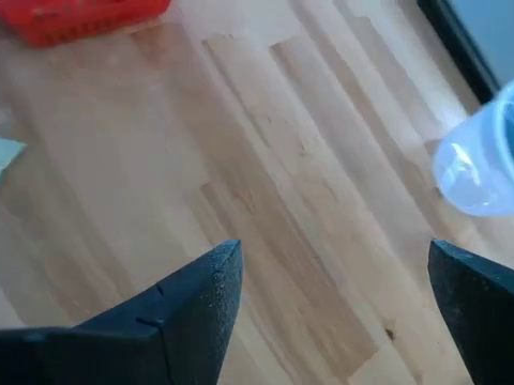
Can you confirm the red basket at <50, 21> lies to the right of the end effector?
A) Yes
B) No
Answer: B)
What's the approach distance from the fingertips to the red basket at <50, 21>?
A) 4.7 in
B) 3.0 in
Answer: A)
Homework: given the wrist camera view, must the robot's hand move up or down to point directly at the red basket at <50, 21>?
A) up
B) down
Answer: A)
